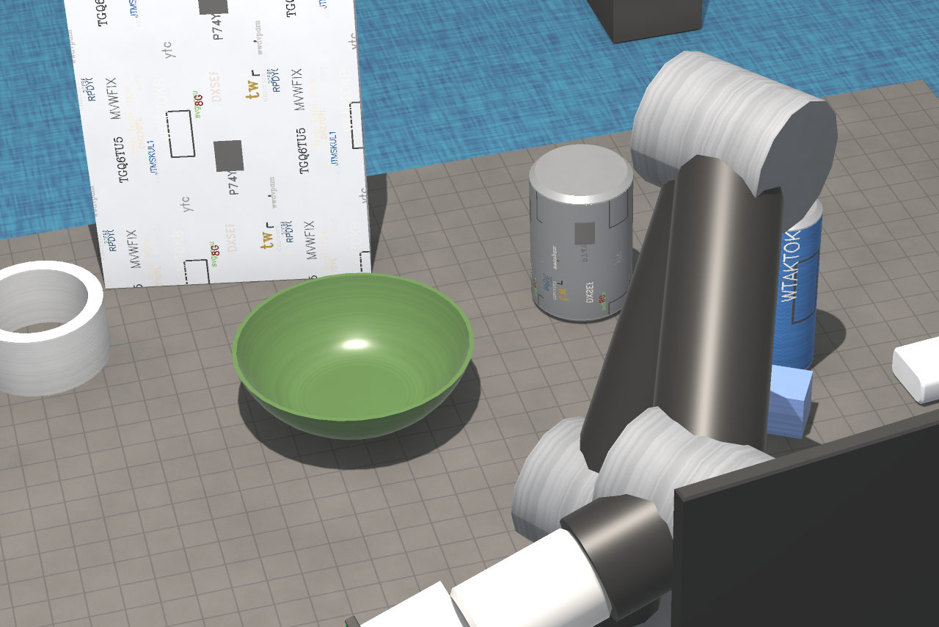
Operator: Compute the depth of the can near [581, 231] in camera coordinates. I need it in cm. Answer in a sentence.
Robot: Its depth is about 179 cm.
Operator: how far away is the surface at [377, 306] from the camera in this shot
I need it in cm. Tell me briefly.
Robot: Roughly 182 cm.
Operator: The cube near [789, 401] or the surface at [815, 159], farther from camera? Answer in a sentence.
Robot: The cube near [789, 401], it's more distant.
